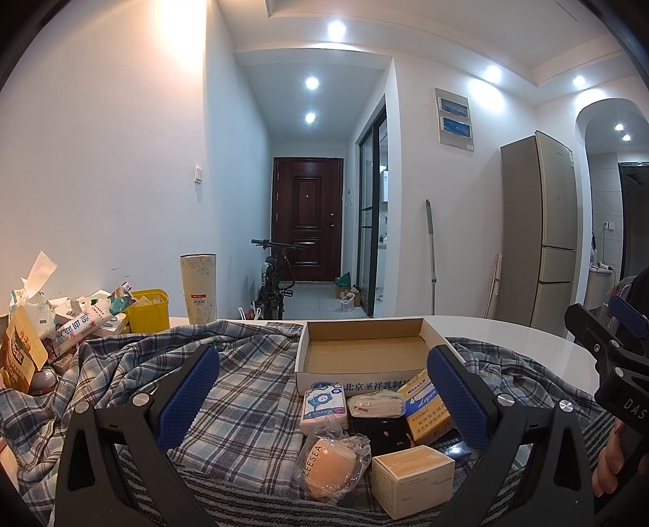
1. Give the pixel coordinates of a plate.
I can't tell, because I don't see any plate.
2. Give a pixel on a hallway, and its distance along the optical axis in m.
<308, 134>, 3.51 m
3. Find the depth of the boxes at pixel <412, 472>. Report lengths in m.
From the lens, the boxes at pixel <412, 472> is about 0.13 m away.
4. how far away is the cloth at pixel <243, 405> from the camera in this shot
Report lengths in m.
The cloth at pixel <243, 405> is at a depth of 0.28 m.
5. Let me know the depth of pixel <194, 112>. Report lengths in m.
Relative to the camera, pixel <194, 112> sits at a depth of 1.01 m.
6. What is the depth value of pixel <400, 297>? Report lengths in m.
The estimated depth of pixel <400, 297> from the camera is 1.65 m.
